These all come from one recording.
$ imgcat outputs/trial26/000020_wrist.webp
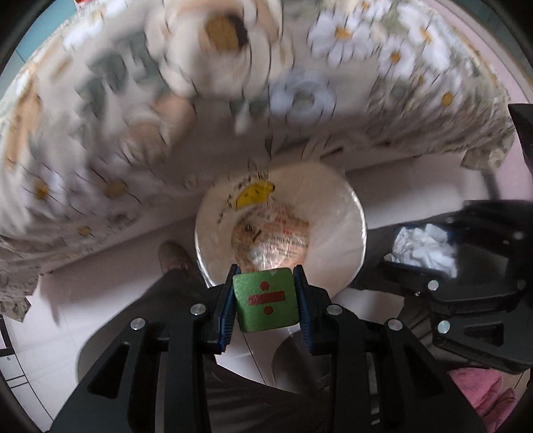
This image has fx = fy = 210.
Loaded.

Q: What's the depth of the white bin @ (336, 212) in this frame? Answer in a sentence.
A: The camera is separated from the white bin @ (336, 212) by 35.6 cm.
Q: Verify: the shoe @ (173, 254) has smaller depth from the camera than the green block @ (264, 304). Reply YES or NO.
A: NO
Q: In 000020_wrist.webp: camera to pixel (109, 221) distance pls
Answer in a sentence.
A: Looking through the camera, pixel (109, 221) is about 20.4 cm away.
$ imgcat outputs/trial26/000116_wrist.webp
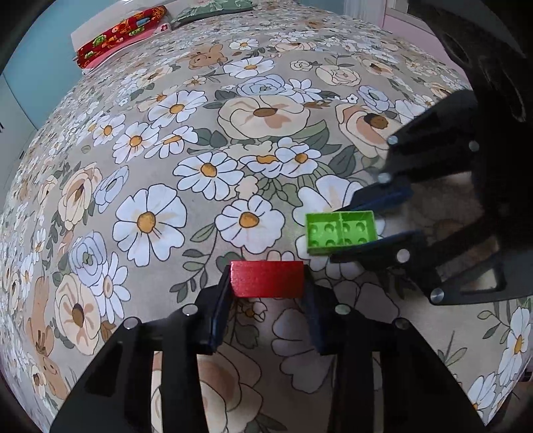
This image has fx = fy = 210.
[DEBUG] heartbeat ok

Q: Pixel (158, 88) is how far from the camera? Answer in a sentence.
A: Looking through the camera, pixel (158, 88) is about 25.3 cm away.
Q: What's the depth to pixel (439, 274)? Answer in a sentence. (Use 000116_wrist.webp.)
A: In camera coordinates, pixel (439, 274) has a depth of 6.8 cm.
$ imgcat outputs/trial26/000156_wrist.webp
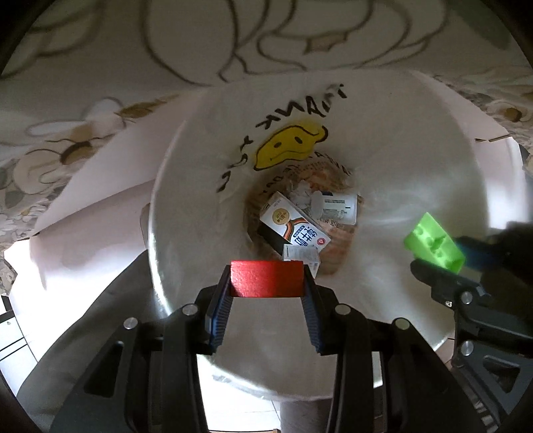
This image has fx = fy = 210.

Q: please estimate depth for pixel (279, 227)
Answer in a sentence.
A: From where the picture was taken, pixel (279, 227) is about 32.0 cm away.
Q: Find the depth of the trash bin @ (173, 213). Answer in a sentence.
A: Looking through the camera, the trash bin @ (173, 213) is about 11.6 cm away.
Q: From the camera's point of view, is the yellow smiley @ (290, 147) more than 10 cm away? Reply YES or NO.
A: YES
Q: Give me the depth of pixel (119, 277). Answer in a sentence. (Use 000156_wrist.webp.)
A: The camera is separated from pixel (119, 277) by 21.3 cm.
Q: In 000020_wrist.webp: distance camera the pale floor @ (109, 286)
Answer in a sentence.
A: The pale floor @ (109, 286) appears at a camera distance of 50.0 cm.
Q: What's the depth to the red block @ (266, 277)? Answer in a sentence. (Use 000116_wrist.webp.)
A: The range from the camera to the red block @ (266, 277) is 10.3 cm.
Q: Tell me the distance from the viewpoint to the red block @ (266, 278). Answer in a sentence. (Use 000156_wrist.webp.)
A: In camera coordinates, the red block @ (266, 278) has a depth of 10.3 cm.
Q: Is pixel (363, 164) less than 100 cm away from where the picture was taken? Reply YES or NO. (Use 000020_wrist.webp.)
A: YES
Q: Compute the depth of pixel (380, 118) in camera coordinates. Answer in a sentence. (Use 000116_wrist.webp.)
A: The camera sees pixel (380, 118) at a depth of 17.6 cm.
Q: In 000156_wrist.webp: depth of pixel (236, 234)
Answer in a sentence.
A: The depth at pixel (236, 234) is 27.3 cm.
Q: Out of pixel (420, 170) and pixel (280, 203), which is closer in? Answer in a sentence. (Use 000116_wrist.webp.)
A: Between pixel (280, 203) and pixel (420, 170), the nearer to the camera turns out to be pixel (420, 170).
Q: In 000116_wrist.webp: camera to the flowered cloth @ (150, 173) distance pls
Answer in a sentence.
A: The z-distance from the camera to the flowered cloth @ (150, 173) is 15.6 cm.
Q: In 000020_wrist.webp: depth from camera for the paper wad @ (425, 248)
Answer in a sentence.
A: The camera's distance to the paper wad @ (425, 248) comes out to 10.4 cm.
